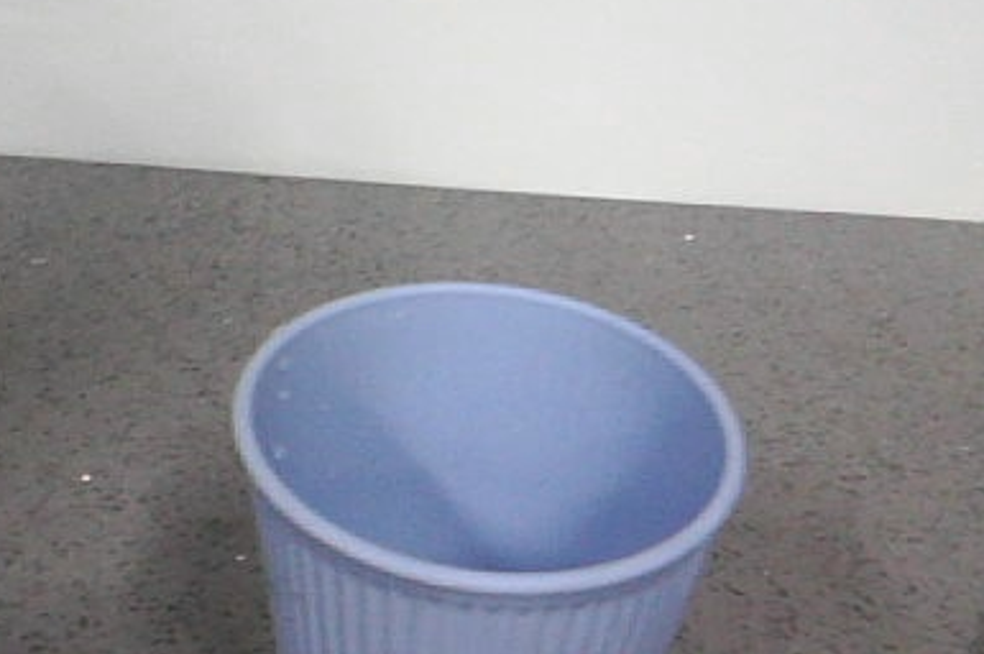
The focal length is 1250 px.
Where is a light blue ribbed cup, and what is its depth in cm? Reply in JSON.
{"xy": [494, 473], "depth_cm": 24.6}
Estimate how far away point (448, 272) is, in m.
0.449
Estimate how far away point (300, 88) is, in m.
0.479
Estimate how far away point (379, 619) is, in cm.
18.2
